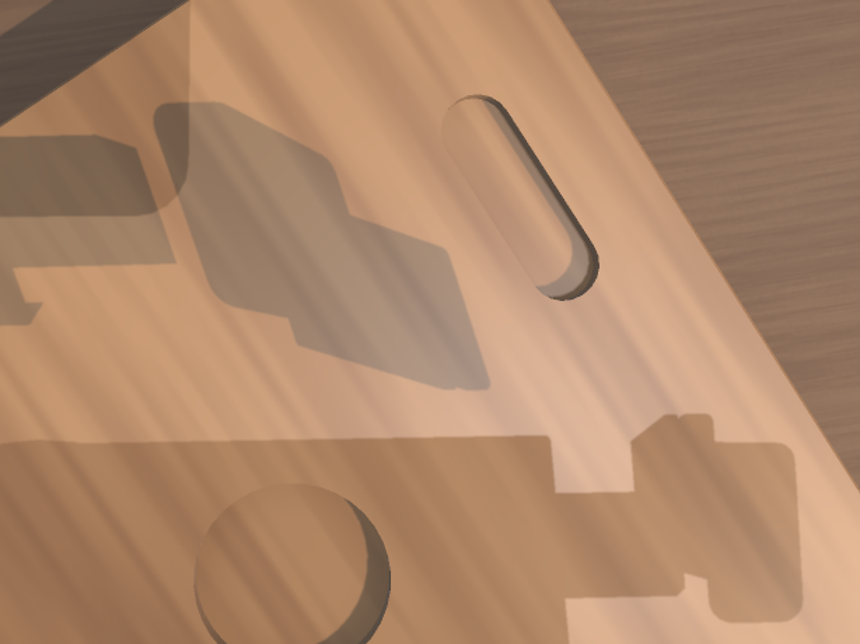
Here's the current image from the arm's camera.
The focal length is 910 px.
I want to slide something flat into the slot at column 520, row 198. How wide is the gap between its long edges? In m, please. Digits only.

0.011

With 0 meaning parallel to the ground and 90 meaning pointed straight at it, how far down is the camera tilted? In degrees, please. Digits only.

83

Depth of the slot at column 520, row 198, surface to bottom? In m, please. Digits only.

0.003

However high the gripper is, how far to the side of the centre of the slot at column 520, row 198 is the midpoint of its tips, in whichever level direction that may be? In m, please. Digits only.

0.052

